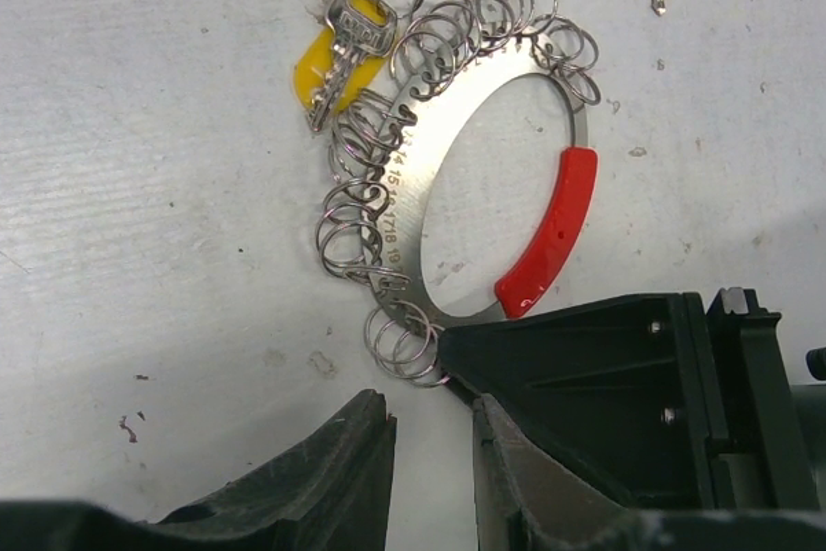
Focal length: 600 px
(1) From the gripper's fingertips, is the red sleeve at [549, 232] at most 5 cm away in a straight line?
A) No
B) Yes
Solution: A
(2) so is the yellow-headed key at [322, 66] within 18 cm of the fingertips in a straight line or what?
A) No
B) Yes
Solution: B
